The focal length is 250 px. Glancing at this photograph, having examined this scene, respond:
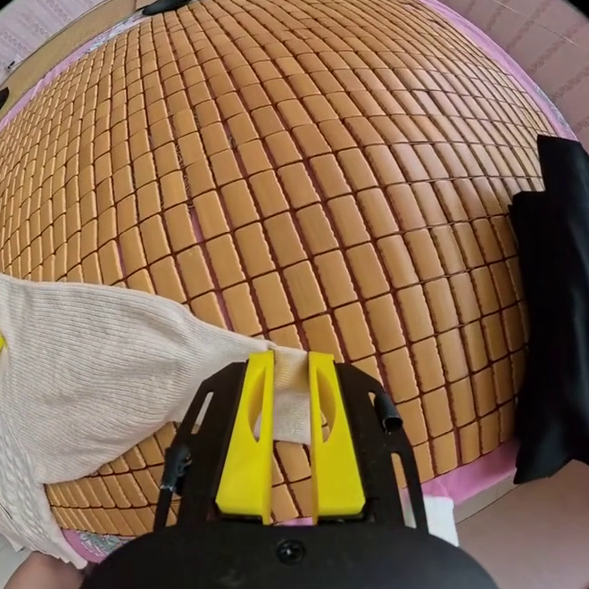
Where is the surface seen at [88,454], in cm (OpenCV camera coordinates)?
(-19.2, 13.2, 14.8)

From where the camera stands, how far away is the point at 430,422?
0.535 feet

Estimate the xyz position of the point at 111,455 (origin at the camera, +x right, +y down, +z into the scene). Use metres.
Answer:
(-0.167, 0.132, 0.153)

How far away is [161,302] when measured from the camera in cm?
16.8

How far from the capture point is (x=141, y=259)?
0.181m

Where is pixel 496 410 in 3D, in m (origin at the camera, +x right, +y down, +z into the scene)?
(0.186, 0.093, 0.164)

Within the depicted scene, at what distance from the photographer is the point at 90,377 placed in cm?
15.4

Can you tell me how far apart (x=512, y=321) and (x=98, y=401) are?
1.205ft

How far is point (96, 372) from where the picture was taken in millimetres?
155

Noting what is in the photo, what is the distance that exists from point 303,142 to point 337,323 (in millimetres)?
152

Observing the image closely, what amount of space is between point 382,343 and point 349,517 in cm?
14.0

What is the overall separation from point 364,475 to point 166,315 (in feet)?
0.533

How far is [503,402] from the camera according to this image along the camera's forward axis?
16.7cm

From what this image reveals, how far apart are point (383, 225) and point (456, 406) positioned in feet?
0.513

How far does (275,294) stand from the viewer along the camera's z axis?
0.588 ft

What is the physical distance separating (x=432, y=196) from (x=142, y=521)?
397 mm

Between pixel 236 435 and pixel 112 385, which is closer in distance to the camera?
pixel 236 435

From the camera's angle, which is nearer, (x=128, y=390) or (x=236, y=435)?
(x=236, y=435)

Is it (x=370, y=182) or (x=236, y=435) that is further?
(x=370, y=182)

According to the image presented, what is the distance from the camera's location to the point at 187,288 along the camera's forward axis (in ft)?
0.586

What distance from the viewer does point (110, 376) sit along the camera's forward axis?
157 millimetres
